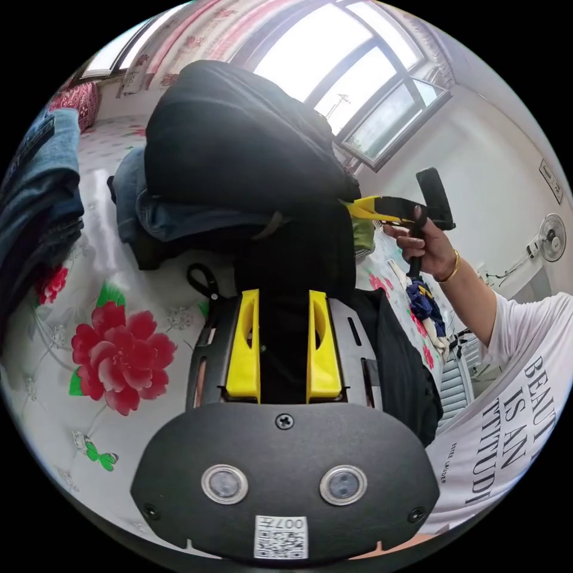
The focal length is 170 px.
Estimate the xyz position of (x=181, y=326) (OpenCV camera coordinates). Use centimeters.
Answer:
(-14.3, 4.6, 19.6)

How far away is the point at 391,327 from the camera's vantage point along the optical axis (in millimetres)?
428

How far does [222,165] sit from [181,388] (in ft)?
0.833

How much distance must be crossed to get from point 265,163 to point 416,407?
0.587 metres

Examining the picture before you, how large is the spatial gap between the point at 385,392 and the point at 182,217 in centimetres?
46.1

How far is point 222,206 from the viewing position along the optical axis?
203 millimetres

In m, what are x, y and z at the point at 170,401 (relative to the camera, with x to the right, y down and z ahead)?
(-0.137, 0.127, 0.140)

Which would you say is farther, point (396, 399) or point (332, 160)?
point (396, 399)

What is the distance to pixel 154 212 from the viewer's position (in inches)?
5.31

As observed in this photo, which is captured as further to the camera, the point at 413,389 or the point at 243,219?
the point at 413,389

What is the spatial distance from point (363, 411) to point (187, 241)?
11.27 inches

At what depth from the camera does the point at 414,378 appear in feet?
1.118

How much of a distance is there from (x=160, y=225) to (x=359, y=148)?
6.776ft

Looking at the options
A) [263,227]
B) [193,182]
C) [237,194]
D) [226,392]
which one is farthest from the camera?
[263,227]

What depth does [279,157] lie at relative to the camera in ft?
0.511

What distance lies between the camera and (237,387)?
61 mm

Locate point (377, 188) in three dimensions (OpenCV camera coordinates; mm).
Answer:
(1027, -1186, 1558)

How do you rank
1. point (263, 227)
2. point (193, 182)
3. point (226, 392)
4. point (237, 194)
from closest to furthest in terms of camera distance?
point (226, 392) < point (193, 182) < point (237, 194) < point (263, 227)

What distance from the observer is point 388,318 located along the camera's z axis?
0.438 m

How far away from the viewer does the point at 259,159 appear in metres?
0.150

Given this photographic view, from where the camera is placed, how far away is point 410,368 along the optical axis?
0.363 metres

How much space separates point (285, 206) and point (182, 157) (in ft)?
0.584

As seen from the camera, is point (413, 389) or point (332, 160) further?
point (413, 389)
